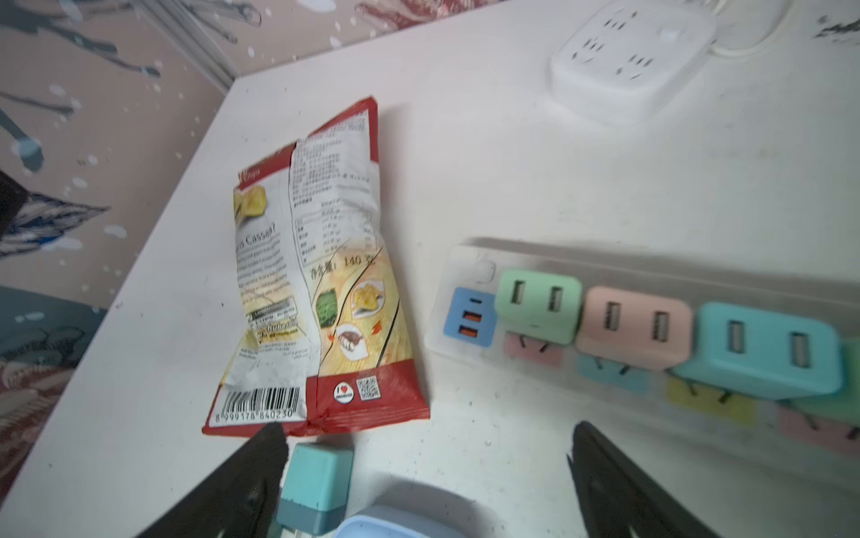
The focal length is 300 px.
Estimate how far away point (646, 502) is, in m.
0.063
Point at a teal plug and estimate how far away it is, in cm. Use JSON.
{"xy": [316, 479], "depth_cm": 20.7}
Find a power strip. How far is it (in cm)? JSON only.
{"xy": [466, 265], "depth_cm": 22.1}
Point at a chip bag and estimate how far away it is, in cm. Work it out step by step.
Position in the image: (316, 279)
Endpoints: (270, 156), (318, 434)
Span in the image = √((318 - 270)² + (434 - 156)²) = 282 px
Real span ≈ 23.6 cm
Distance from the camera = focal length · real span / span in the image = 300 · 23.6 / 282 = 25.1 cm
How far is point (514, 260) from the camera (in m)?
0.209
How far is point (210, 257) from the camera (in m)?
0.394
